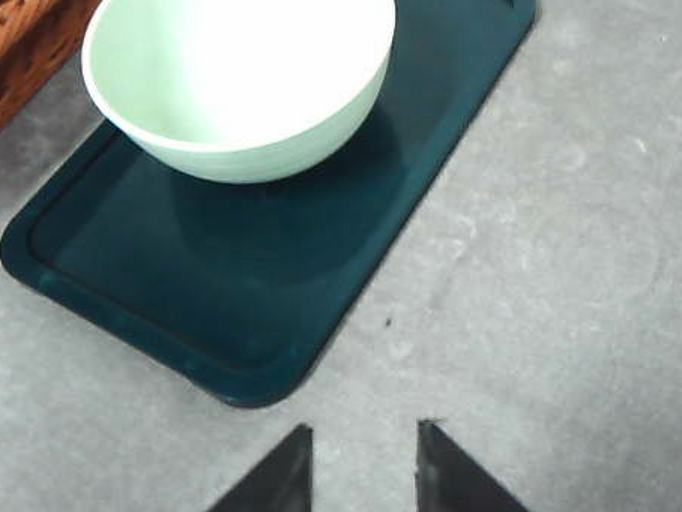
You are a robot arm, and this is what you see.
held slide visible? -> no
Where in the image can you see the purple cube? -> purple cube not found
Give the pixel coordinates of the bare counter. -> (621, 224)
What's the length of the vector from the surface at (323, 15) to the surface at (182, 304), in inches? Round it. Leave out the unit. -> 6
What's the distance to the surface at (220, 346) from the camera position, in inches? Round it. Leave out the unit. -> 11
